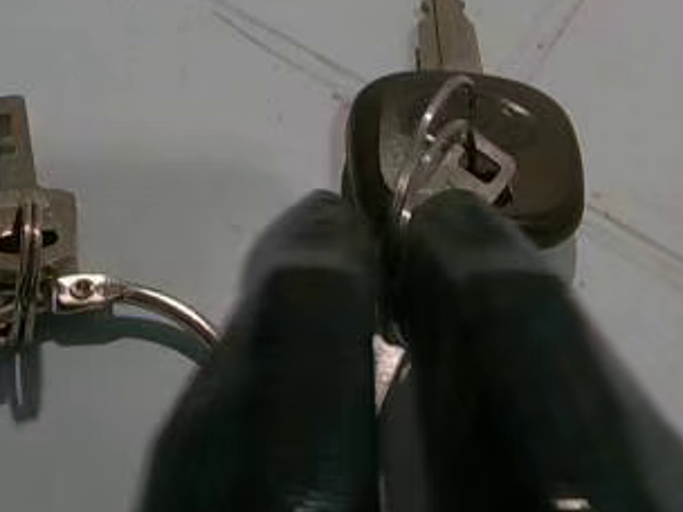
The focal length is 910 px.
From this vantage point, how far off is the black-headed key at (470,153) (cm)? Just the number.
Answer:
13.0
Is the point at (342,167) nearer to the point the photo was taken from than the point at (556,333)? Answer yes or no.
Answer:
no
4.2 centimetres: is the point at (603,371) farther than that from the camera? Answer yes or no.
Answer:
yes
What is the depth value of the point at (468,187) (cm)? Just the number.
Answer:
12.7
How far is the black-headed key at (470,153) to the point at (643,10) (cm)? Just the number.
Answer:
5.5
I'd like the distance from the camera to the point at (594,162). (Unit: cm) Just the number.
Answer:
13.5
